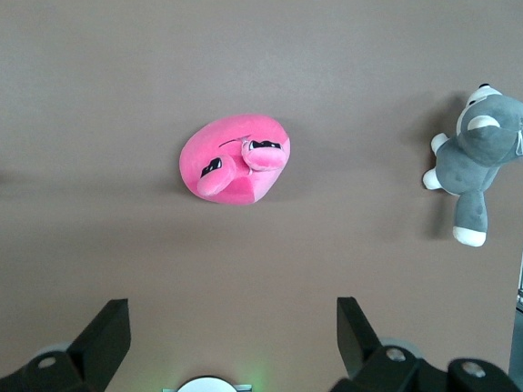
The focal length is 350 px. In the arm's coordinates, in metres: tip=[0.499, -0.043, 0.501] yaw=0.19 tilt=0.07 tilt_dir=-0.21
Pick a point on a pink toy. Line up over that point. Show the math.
Pink toy: pixel (233, 160)
Going straight down, the gripper lands at: (231, 182)
Error right in the image ≈ 0.004 m
Error up in the image ≈ 0.034 m
Image right, in the arm's axes = (cos(yaw), sin(yaw)) = (cos(0.19), sin(0.19)) = (0.982, 0.189)
Image up, in the arm's axes = (-sin(yaw), cos(yaw)) = (-0.189, 0.982)
Move = error right × image right + error up × image up = 0.004 × (0.982, 0.189) + 0.034 × (-0.189, 0.982) = (-0.002, 0.034) m
New position = tip + move = (0.499, -0.043) + (-0.002, 0.034) = (0.497, -0.009) m
Length of the move = √((-0.002)² + 0.034²) = 0.034 m
Lined up already (within 0.02 m)? 0.034 ≥ 0.02, so no
